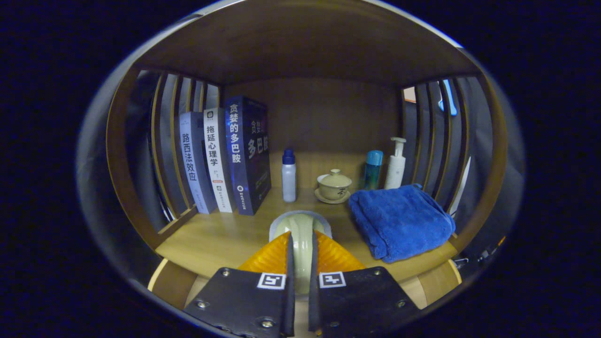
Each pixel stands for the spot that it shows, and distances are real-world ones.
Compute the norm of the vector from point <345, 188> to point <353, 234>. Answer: I'd say 12.2 cm.
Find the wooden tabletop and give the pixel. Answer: <220, 239>
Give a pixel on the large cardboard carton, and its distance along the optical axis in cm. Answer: I can't tell, because I don't see any large cardboard carton.
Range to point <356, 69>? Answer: About 26.2 cm from the camera.
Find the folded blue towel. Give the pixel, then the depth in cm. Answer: <401, 223>, 19.0 cm
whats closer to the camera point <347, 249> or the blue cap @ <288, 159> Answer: Point <347, 249>.
